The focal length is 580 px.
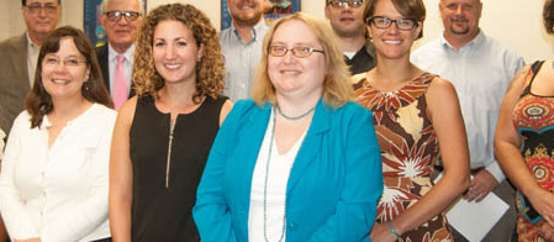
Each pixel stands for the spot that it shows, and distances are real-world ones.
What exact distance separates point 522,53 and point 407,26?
8.24 ft

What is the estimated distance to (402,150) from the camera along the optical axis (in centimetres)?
211

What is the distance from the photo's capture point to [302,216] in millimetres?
1722

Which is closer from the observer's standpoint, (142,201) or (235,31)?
(142,201)

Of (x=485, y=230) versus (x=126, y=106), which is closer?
(x=126, y=106)

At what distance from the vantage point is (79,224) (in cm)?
213

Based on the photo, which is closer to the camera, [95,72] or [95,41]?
[95,72]

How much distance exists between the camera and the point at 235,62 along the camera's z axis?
3521 millimetres

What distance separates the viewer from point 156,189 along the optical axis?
2.05 meters

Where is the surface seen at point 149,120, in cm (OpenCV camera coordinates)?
(-47, 0, 211)

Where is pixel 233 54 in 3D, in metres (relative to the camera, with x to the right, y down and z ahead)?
(-0.27, -0.40, 3.53)

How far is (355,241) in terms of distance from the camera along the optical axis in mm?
1728

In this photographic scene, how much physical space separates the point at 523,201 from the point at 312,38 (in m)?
1.28

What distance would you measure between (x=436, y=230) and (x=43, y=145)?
4.92ft

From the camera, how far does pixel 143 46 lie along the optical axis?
219 cm

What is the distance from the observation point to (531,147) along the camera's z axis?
8.12 ft

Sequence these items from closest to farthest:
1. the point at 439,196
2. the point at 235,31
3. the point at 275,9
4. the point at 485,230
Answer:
the point at 439,196 → the point at 485,230 → the point at 235,31 → the point at 275,9

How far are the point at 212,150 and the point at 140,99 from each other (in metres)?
0.48

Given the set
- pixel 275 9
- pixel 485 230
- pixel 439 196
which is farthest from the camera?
pixel 275 9

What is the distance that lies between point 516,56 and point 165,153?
2288 millimetres

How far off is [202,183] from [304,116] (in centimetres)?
39

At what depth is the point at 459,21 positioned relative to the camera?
130 inches

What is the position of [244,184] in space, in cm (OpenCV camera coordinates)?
(-10, 19, 176)
